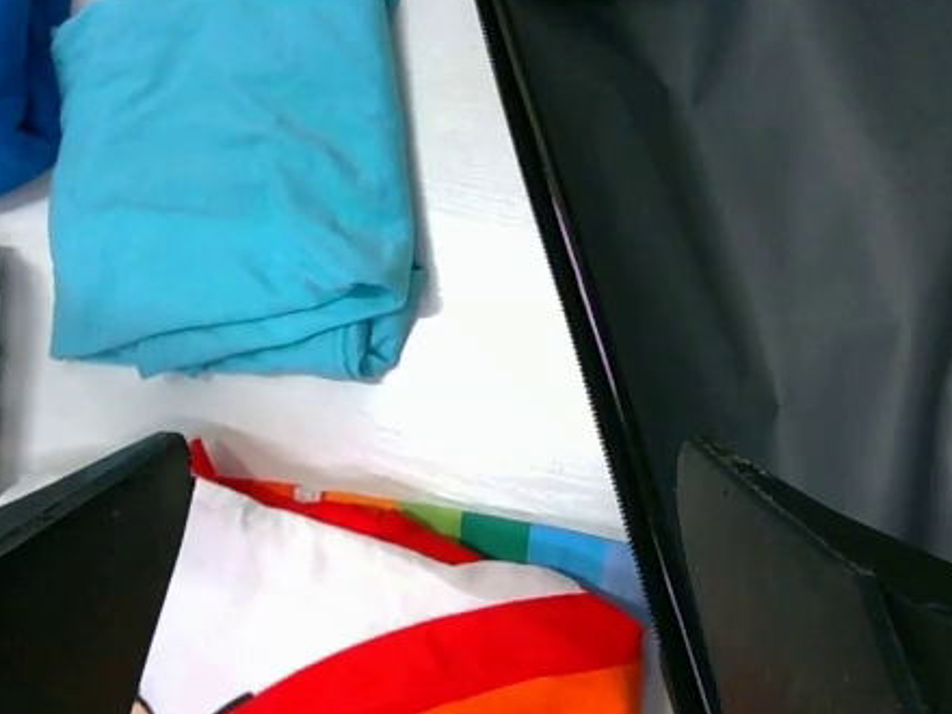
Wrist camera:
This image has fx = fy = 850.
### Give me the side offset to the turquoise cloth at pixel x=234, y=206, measured from the fingertips.
A. 113 millimeters to the right
B. 113 millimeters to the left
B

### How far should I advance the hand so its fingertips are level with the turquoise cloth at pixel x=234, y=206?
A. 131 millimeters
B. 252 millimeters
B

